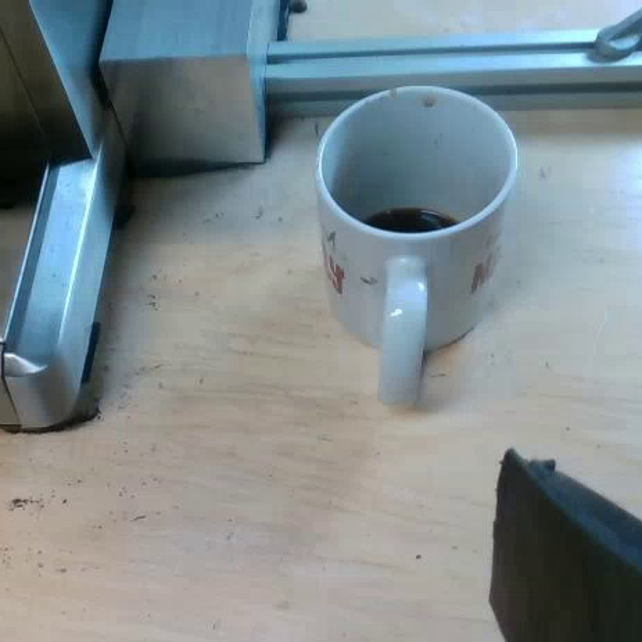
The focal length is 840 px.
How long is the white mug @ x=429, y=149, measured along its longest visible side, in mm? Number only.
120

open gripper how much for the white mug @ x=429, y=149, in mm? Number only.
80

Find the depth of the white mug @ x=429, y=149. [mm] Number only.
400

